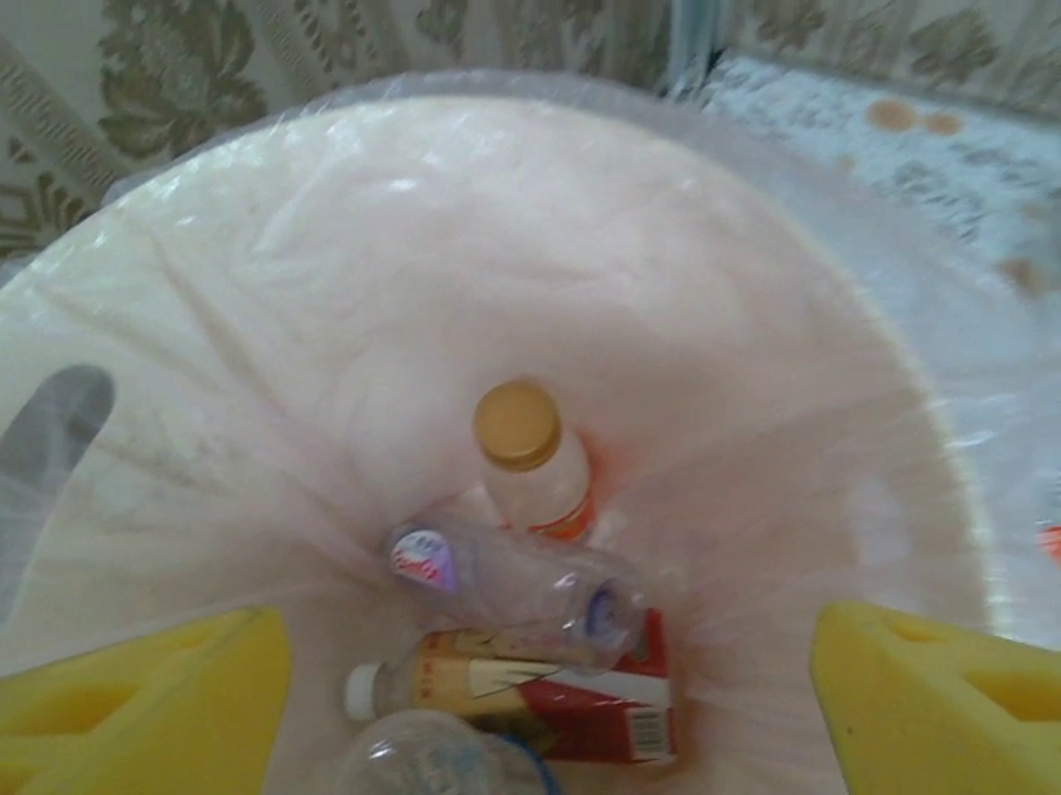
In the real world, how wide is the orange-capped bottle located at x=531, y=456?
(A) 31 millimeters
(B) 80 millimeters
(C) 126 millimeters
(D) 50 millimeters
(D)

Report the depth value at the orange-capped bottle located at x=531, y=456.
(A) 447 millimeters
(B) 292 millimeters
(B)

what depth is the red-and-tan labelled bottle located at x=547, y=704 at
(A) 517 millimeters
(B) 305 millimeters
(B)

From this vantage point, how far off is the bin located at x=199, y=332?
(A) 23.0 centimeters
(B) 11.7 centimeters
(A)

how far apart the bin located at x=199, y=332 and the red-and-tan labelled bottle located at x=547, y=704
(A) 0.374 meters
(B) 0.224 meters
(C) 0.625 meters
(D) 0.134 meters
(B)

